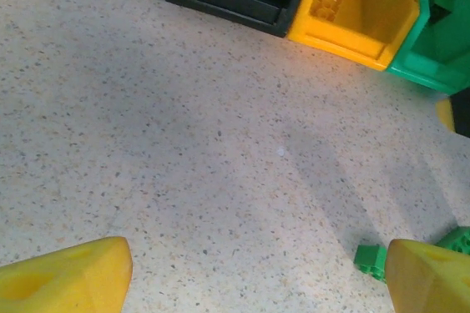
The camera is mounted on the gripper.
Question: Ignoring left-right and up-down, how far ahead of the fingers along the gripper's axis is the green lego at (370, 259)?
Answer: 14.8 centimeters

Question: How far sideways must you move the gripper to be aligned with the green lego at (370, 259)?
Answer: Right by 10.4 centimeters

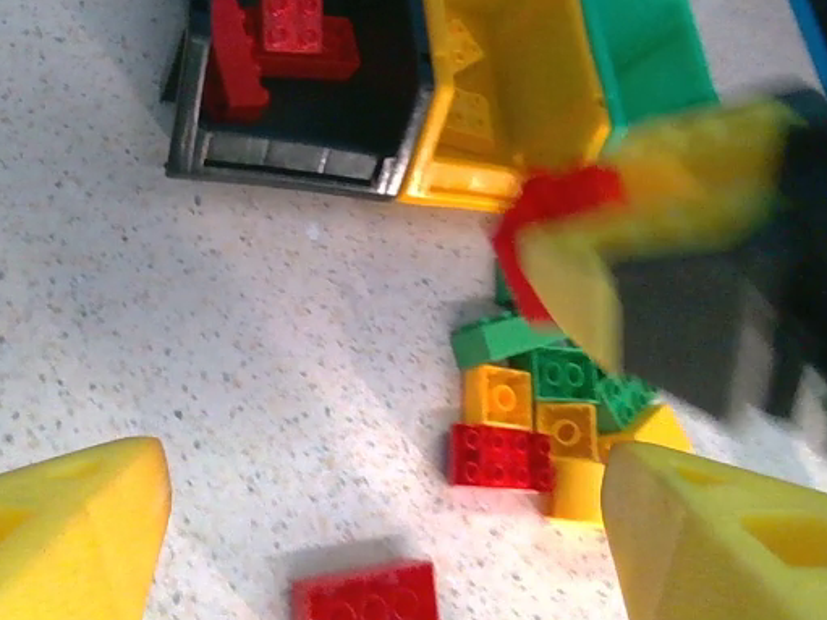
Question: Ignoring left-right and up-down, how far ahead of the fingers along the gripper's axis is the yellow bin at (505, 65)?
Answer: 38.7 centimeters

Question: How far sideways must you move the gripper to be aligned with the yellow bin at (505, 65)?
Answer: Right by 8.4 centimeters

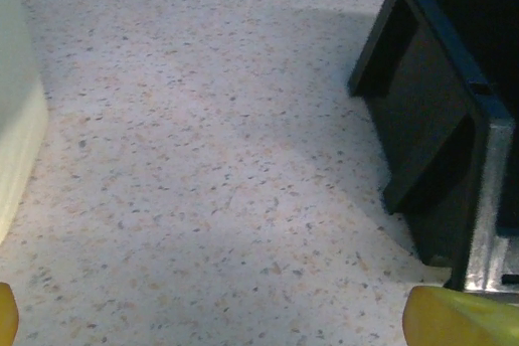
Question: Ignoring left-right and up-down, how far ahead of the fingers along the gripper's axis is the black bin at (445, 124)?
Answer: 8.2 centimeters

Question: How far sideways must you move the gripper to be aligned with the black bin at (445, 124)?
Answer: Right by 9.6 centimeters

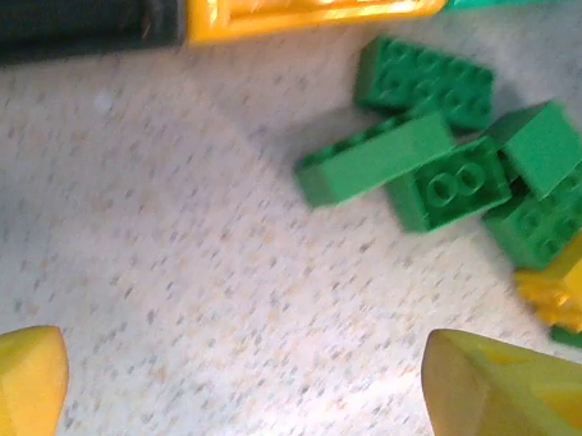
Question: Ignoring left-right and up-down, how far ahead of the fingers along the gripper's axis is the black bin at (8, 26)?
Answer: 11.3 centimeters

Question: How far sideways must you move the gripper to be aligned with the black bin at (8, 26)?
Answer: Left by 8.5 centimeters

